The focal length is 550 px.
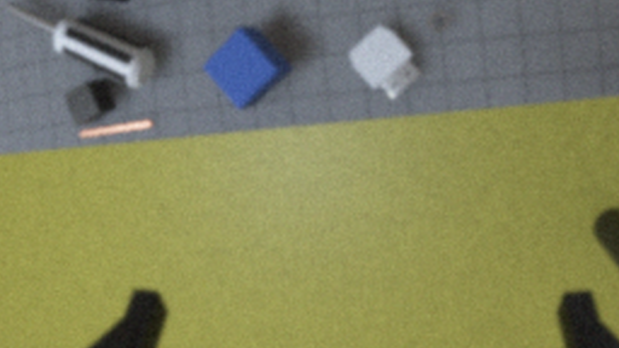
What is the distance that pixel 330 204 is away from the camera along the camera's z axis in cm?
120.2

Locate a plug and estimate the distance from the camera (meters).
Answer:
(385, 61), 0.259 meters

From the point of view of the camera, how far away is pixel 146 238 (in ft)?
4.389

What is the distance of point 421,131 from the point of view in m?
1.120

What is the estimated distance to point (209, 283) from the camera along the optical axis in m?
1.321

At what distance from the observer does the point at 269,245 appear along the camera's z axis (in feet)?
4.129

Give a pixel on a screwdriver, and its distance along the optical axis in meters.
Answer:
[95, 47], 0.281 meters

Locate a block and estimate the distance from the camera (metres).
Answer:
[247, 66], 0.260 metres

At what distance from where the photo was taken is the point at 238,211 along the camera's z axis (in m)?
1.259

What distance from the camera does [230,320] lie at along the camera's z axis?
4.365 ft

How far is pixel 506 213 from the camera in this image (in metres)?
1.115
